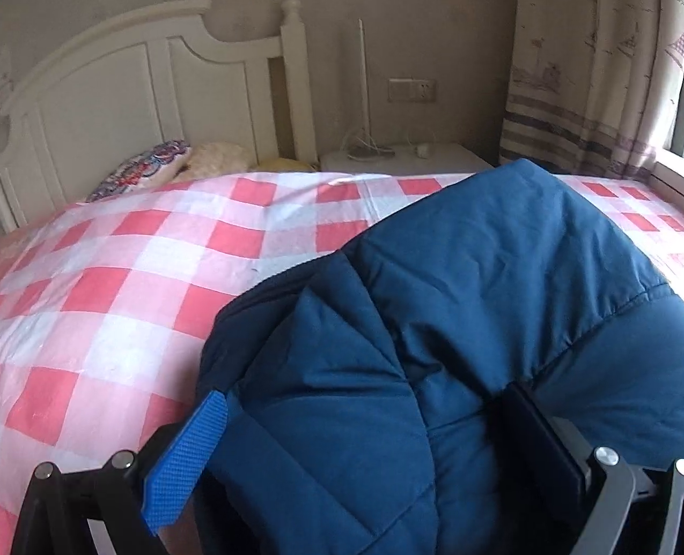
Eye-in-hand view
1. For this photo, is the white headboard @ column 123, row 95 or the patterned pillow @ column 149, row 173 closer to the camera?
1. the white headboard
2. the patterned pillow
2. the patterned pillow
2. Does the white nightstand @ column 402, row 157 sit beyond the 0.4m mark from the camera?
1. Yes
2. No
1. Yes
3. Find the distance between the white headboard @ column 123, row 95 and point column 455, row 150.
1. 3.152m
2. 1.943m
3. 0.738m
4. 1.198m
4. 1.198m
